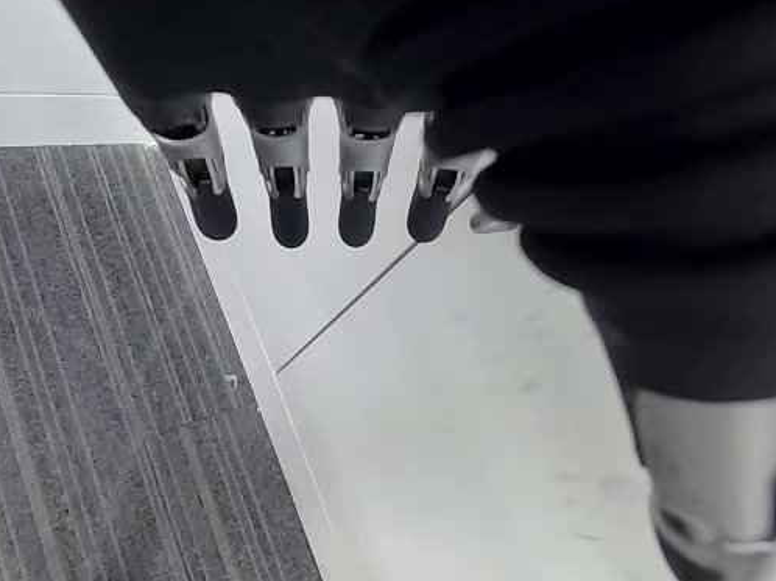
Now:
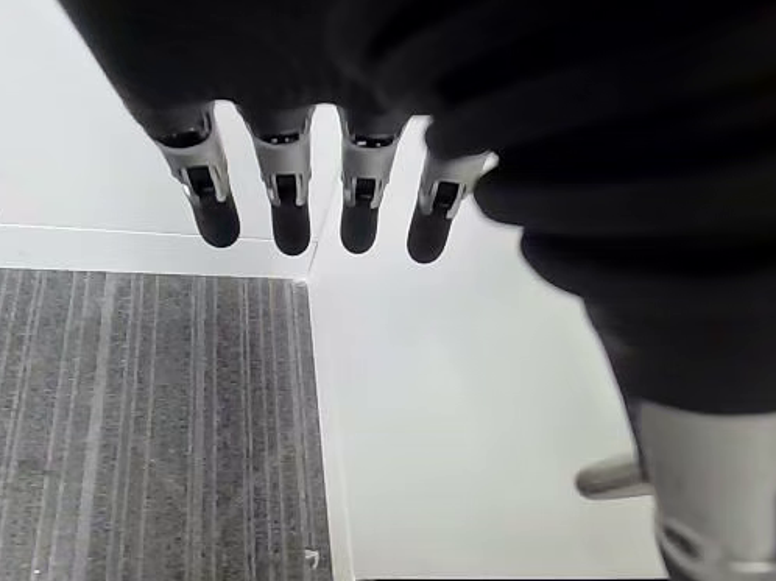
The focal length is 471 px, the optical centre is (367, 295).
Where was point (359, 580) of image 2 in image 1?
[277, 369]
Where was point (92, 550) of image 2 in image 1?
[23, 413]
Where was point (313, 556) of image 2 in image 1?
[233, 379]
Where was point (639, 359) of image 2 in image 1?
on the gripper
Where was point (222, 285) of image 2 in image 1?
[69, 155]
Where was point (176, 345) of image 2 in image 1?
[42, 220]
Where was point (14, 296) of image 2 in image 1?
out of view
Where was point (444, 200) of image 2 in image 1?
on the gripper
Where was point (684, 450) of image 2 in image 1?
on the gripper
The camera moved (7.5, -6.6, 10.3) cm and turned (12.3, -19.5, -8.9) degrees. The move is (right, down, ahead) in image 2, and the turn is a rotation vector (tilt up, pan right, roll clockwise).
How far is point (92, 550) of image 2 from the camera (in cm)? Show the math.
Match in image 1: (23, 413)
Lens distortion: small
With the camera's turn undone = (23, 413) rotated by (-12.3, 19.5, 8.9) degrees = (194, 459)
Shift in x = 194 - 92 = 102 px
Pixels from centre = 194 - 367 = -173 px
Depth = (focal length * move right - pixels from centre * move ahead) / shift = (471 * 7.5 - (-173) * 10.3) / 102 = (3532.5 - (-1781.9)) / 102 = 5314.4 / 102 = 52.1 cm
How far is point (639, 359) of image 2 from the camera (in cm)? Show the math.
Match in image 1: it moves with the camera, so can't triangulate
Estimated depth ~ 7.2 cm
